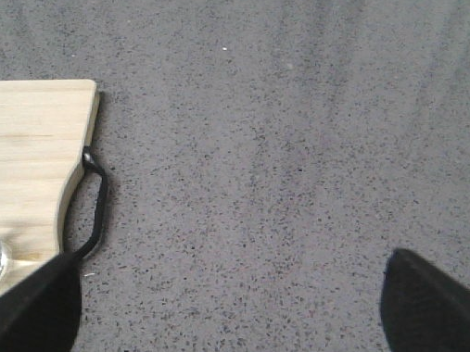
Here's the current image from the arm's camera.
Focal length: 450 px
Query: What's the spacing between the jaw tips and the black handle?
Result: 24.9 centimeters
